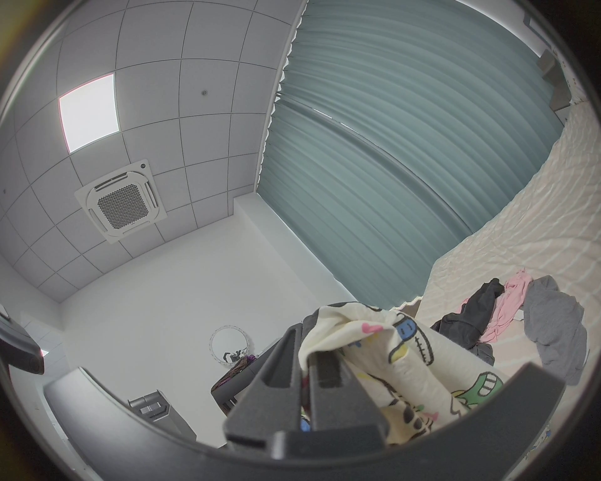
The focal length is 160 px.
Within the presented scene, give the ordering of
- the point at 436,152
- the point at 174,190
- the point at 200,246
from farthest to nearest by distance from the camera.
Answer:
the point at 200,246, the point at 174,190, the point at 436,152

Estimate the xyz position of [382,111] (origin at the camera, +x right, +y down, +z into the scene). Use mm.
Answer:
(689, -1072, 1038)

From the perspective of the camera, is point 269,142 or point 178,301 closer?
point 178,301

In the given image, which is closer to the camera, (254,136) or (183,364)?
(183,364)

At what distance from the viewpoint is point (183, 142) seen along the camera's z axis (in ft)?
4.552

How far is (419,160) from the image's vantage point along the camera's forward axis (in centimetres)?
103.0

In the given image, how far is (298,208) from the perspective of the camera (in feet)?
7.501

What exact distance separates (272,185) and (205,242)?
1.428m

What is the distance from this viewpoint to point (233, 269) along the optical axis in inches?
90.47

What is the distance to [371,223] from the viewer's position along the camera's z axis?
1.619 m

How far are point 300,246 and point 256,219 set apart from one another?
0.822m

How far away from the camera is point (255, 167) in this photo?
8.125 ft

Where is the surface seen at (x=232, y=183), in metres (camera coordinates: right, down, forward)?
(-1.087, -0.904, 2.392)

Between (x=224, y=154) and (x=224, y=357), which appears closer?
(x=224, y=357)

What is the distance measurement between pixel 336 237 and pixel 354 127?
1259 mm

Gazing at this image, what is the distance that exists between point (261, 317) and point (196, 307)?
880 mm

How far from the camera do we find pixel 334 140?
58.04 inches

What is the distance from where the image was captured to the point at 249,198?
2734mm

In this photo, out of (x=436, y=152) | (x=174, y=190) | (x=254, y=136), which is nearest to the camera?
(x=436, y=152)

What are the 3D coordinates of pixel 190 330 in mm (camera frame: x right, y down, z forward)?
(-1377, 1127, 1621)

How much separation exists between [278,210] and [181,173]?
154.5 cm

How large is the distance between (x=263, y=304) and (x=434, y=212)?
223.6 cm

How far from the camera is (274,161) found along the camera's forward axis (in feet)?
7.275
